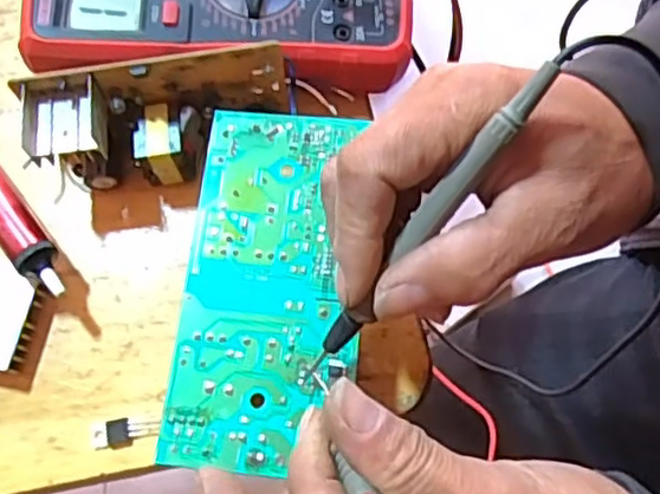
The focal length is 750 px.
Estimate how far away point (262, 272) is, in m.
0.302
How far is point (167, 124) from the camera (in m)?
0.324
